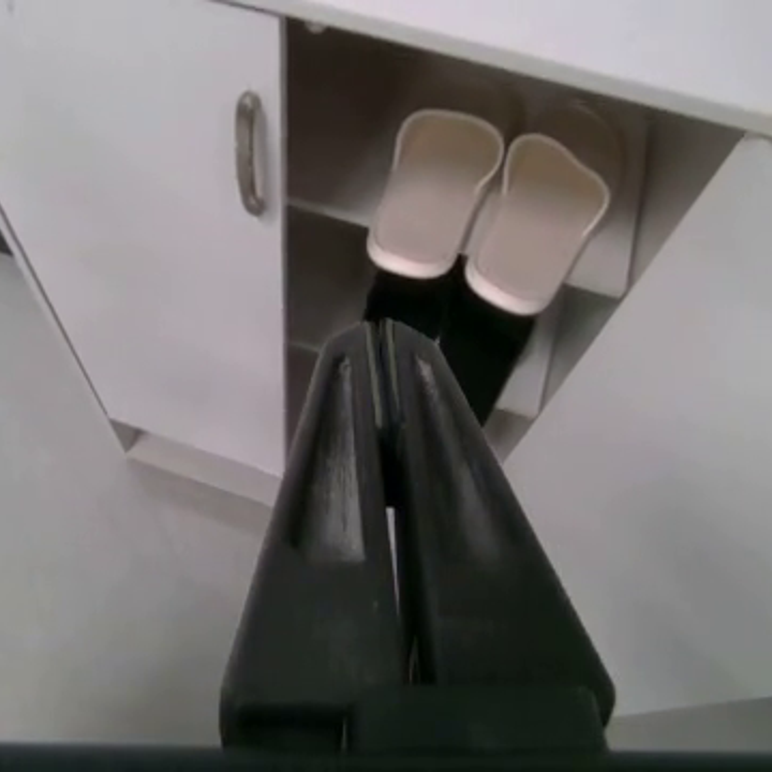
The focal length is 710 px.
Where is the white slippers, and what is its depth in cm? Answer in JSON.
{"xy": [481, 194], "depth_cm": 62.3}
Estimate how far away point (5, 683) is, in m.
1.058
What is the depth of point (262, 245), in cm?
58.2
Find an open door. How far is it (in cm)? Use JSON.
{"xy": [762, 449], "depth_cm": 45.9}
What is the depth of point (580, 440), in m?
0.646
